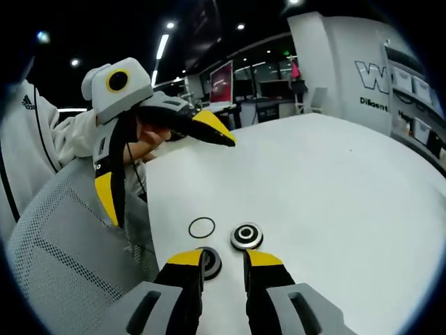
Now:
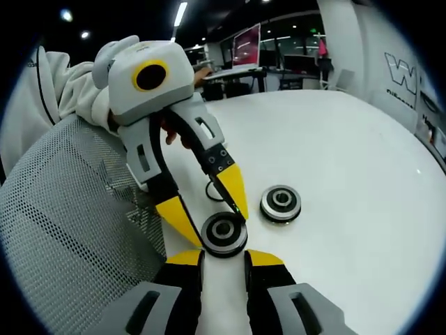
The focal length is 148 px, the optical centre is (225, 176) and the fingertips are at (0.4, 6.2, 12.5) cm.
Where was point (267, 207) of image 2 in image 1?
[235, 242]
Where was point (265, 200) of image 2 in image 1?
[233, 236]
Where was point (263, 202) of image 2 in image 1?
[231, 238]
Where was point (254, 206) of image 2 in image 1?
[227, 240]
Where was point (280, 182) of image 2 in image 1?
[248, 218]
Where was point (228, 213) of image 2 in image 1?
[206, 247]
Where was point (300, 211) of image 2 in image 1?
[263, 239]
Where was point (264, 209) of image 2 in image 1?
[233, 243]
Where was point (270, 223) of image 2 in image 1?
[240, 252]
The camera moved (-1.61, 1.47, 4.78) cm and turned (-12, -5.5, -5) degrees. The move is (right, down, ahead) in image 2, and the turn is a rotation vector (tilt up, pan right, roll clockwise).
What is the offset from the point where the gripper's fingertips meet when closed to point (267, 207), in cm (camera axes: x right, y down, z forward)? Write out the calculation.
Same point in image 1: (235, 242)
Lens distortion: small
Without the rotation = (235, 242) rotated by (12, 5.5, 5) degrees = (244, 209)
Parallax in x = 244 - 267 = -23 px
Pixels from centre = 244 - 225 = 19 px
Depth = (focal length * move right - pixels from centre * move ahead) / parallax = (148 * (-1.61) - 19 * 4.78) / (-23) = (-238.28 - 90.82) / (-23) = -329.1 / (-23) = 14.3 cm
Right of the camera: about 4.3 cm
Down from the camera: about 3.2 cm
From the fingertips = (right, down, depth) - fingertips = (4.3, 3.2, 14.3) - (0.4, 6.2, 12.5) = (3.9, -3.0, 1.8) cm
Between the fingers? no
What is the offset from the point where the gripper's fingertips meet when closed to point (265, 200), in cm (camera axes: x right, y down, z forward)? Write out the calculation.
Same point in image 1: (233, 236)
Lens distortion: small
Without the rotation = (233, 236) rotated by (12, 5.5, 5) degrees = (243, 204)
Parallax in x = 243 - 265 = -22 px
Pixels from centre = 243 - 225 = 18 px
Depth = (focal length * move right - pixels from centre * move ahead) / parallax = (148 * (-1.61) - 18 * 4.78) / (-22) = (-238.28 - 86.04) / (-22) = -324.32 / (-22) = 14.7 cm
Right of the camera: about 4.1 cm
Down from the camera: about 2.5 cm
From the fingertips = (right, down, depth) - fingertips = (4.1, 2.5, 14.7) - (0.4, 6.2, 12.5) = (3.7, -3.7, 2.2) cm
Between the fingers? no
